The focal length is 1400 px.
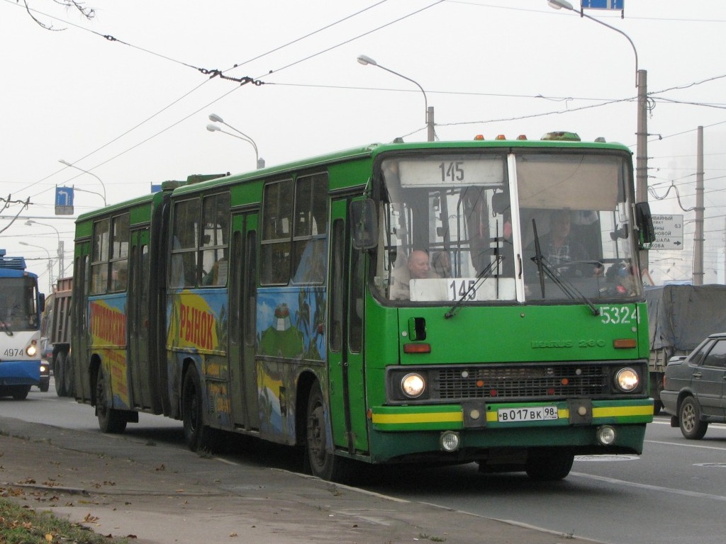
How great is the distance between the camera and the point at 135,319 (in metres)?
18.7

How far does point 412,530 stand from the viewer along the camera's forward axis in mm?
9180

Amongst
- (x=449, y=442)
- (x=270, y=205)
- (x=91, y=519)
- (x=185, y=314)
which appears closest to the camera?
(x=91, y=519)

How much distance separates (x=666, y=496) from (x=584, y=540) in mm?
3274

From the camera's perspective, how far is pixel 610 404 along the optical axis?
11477 mm

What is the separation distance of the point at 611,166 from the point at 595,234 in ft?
2.15

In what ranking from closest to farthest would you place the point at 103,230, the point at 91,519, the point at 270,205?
the point at 91,519
the point at 270,205
the point at 103,230

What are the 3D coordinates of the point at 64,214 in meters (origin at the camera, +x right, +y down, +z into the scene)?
(-12.80, -2.44, 59.88)

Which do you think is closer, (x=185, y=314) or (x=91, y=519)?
(x=91, y=519)

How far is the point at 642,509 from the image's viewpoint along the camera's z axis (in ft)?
36.1

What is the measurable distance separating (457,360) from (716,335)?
10.3 m

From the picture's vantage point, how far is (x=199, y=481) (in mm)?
12766

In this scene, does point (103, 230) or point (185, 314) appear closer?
point (185, 314)

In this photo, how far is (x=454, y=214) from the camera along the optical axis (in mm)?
11422

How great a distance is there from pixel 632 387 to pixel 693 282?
38.4 m

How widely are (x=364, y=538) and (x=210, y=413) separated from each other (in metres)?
7.48

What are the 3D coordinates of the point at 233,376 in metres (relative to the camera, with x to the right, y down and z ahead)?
(-1.40, 1.13, 15.09)

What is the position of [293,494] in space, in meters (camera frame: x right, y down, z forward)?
(-0.57, 1.80, 11.31)

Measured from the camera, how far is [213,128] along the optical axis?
4644cm

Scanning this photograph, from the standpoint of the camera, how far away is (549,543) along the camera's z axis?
8.78 metres

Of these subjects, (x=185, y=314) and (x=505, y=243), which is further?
(x=185, y=314)

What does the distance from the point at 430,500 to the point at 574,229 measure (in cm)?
255

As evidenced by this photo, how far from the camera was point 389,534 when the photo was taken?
29.4ft
